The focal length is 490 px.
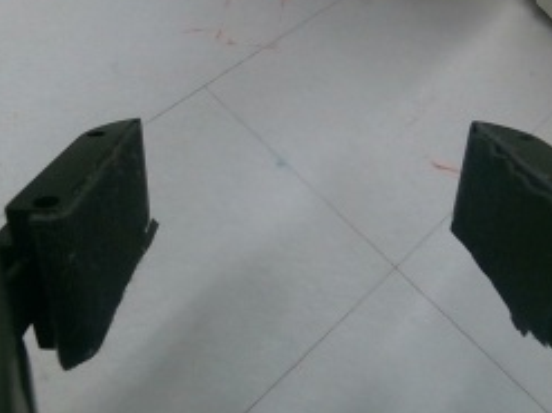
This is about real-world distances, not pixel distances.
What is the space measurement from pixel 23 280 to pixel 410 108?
14.3cm

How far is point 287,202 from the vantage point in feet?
0.516

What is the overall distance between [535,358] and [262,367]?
0.077 m

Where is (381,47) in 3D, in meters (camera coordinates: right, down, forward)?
(0.041, -0.063, 0.190)

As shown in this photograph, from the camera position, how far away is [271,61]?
0.184m

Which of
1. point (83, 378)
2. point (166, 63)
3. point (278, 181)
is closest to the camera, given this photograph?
point (83, 378)

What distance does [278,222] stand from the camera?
0.154 m

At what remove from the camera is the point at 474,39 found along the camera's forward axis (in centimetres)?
19.5

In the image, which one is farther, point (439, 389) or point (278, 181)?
point (278, 181)

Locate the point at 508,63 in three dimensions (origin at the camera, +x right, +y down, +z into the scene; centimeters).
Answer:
(9.1, -5.6, 19.0)

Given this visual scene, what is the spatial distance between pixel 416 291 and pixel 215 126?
86 mm

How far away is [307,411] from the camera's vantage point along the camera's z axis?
0.422 ft

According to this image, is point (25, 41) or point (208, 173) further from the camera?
point (25, 41)

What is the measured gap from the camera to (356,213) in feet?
0.514

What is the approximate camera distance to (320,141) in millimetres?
168

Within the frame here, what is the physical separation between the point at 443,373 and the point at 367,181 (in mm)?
63

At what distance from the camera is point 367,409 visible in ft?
0.426

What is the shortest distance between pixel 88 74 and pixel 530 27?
0.178 meters

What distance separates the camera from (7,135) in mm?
163

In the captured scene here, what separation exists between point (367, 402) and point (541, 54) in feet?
0.501

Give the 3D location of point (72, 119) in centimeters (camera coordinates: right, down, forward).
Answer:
(-7.1, -3.0, 16.7)

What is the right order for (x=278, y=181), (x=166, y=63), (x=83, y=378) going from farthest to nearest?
1. (x=166, y=63)
2. (x=278, y=181)
3. (x=83, y=378)

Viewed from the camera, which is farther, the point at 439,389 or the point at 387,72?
the point at 387,72
